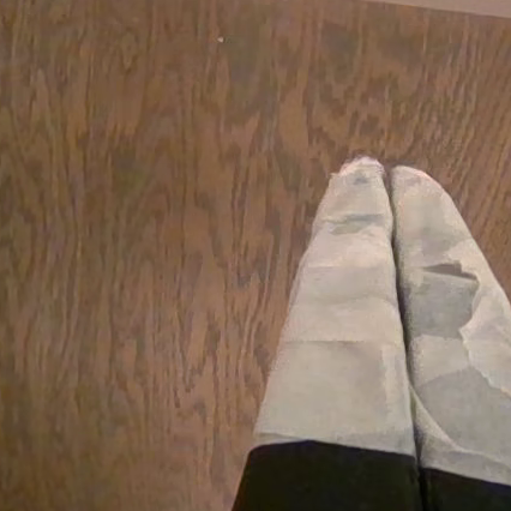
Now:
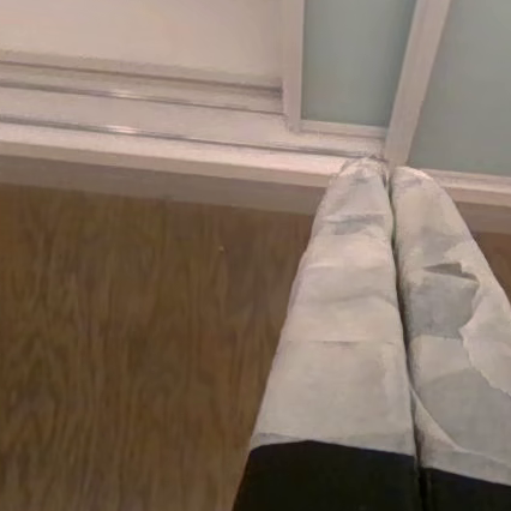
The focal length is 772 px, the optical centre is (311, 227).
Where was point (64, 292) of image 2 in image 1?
[31, 93]
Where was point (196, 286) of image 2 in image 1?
[191, 88]
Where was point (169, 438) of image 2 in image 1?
[164, 271]
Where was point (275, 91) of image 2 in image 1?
out of view
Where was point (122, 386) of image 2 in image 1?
[108, 210]
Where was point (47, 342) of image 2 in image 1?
[16, 156]
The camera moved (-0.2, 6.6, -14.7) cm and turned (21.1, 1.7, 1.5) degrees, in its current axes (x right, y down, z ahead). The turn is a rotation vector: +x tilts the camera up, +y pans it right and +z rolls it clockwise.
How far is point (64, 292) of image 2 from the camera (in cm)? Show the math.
Match in image 1: (31, 93)
Lens distortion: small
Without the rotation = (31, 93) rotated by (-21.1, -1.7, -1.5) degrees = (3, 389)
Parallax in y = 389 - 292 = 97 px
Pixels from centre = 389 - 227 = 162 px
Depth = (focal length × move down - pixels from centre × move ahead) / parallax = (772 × 6.6 - 162 × (-14.7)) / 97 = (5095.2 - (-2381.4)) / 97 = 7476.6 / 97 = 77.1 cm
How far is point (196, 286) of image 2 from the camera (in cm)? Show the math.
Match in image 1: (191, 88)
Lens distortion: small
Without the rotation = (191, 88) rotated by (-21.1, -1.7, -1.5) degrees = (167, 379)
Parallax in y = 379 - 286 = 93 px
Pixels from centre = 379 - 227 = 152 px
Depth = (focal length × move down - pixels from centre × move ahead) / parallax = (772 × 6.6 - 152 × (-14.7)) / 93 = (5095.2 - (-2234.4)) / 93 = 7329.6 / 93 = 78.8 cm
